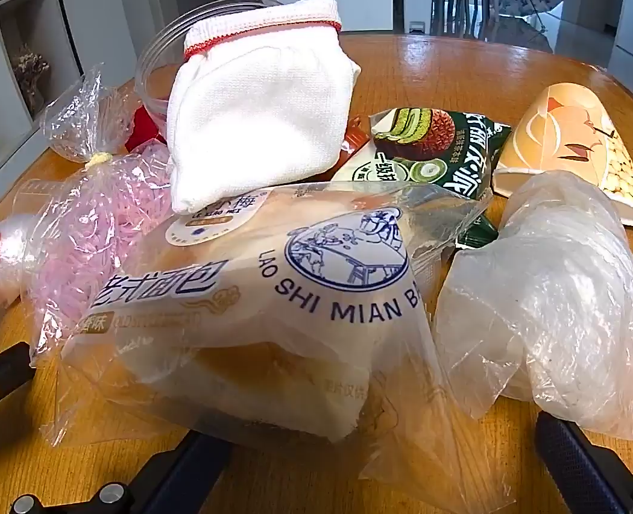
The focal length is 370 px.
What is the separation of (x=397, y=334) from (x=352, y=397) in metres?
0.017

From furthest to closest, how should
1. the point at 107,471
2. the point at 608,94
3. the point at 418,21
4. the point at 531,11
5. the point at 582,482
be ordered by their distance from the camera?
the point at 531,11, the point at 418,21, the point at 608,94, the point at 107,471, the point at 582,482

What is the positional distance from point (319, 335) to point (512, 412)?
6.9 cm

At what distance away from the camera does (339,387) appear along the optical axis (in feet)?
0.250

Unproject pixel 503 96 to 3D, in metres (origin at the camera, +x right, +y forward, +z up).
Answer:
(0.146, 0.259, 0.140)

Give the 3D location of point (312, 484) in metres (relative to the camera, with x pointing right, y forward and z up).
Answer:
(-0.003, 0.094, -0.066)

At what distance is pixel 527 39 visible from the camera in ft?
7.547

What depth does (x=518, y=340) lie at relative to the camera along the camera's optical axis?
7.4 cm

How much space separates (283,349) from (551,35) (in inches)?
149.26

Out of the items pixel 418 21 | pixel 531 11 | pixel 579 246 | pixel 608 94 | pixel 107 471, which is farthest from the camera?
pixel 531 11

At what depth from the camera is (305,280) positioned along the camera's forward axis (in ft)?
0.276

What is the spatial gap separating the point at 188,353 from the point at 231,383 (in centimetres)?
1.3

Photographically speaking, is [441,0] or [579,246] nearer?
[579,246]

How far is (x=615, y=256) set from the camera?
0.252 feet

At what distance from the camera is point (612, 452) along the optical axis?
0.190 feet

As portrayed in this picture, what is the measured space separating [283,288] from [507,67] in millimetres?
374

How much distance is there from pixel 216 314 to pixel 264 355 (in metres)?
0.015

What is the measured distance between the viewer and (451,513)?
0.262 feet

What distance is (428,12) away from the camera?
6.823 feet

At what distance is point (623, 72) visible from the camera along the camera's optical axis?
1846mm

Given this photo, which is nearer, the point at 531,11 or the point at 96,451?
the point at 96,451

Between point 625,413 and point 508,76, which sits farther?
point 508,76

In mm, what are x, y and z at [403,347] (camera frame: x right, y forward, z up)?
(19, 81, -21)
